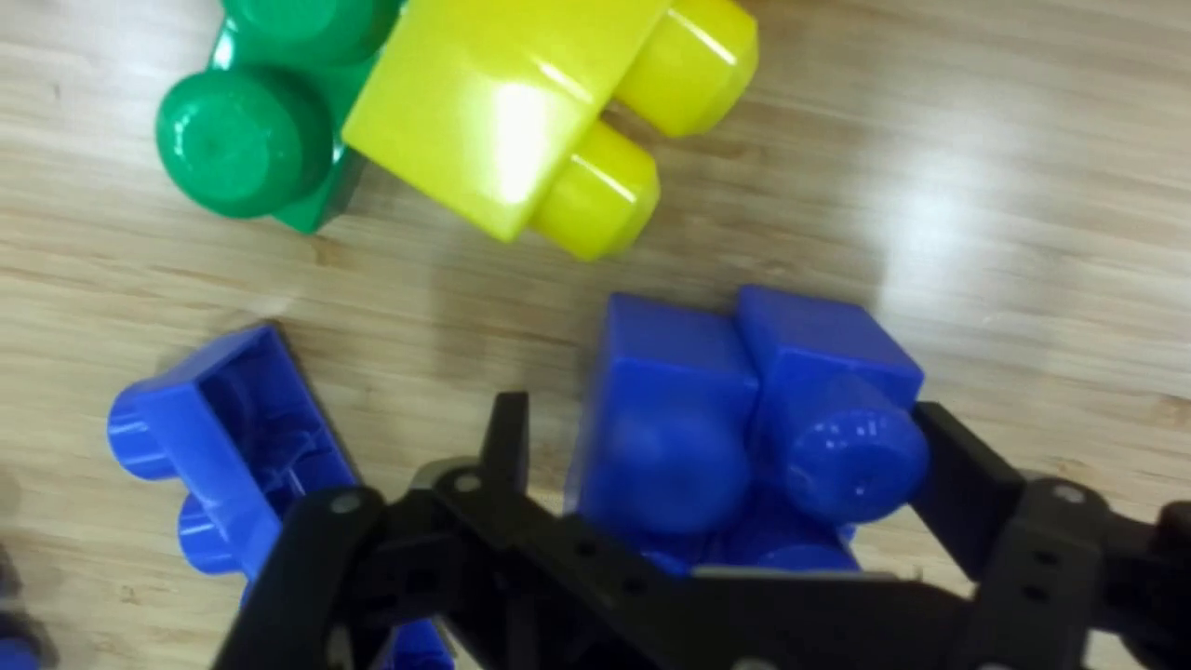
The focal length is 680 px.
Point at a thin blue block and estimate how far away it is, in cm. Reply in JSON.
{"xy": [837, 445], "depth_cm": 12.5}
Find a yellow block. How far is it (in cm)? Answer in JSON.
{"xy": [498, 77], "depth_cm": 12.4}
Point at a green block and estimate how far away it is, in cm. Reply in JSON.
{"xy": [258, 159], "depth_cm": 12.4}
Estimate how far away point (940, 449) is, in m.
0.142
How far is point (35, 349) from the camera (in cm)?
18.1
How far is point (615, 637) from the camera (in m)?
0.078
